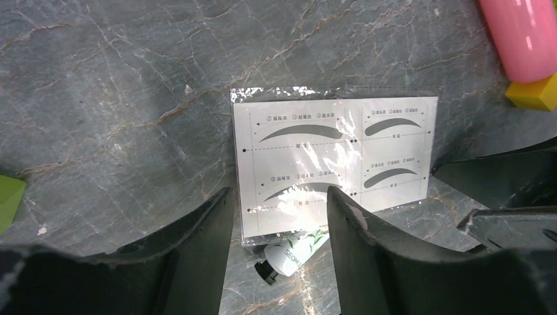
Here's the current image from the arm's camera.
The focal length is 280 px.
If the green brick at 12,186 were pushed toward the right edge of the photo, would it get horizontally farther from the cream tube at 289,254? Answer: No.
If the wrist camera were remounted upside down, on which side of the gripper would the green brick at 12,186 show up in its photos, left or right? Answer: Right.
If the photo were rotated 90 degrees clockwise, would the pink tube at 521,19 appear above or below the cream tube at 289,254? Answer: Below.
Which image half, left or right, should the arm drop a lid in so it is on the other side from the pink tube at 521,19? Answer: Left.
